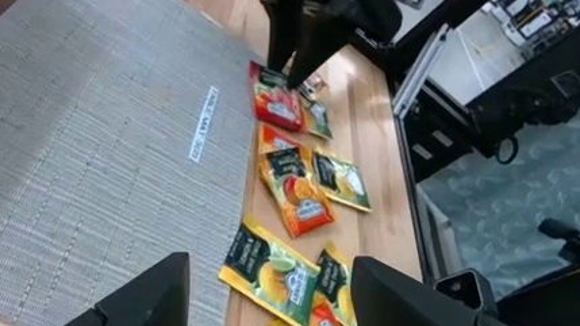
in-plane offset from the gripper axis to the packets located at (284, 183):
2.6 cm to the right; 6.0 cm down
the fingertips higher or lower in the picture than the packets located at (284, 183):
lower
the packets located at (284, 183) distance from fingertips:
27.6 cm
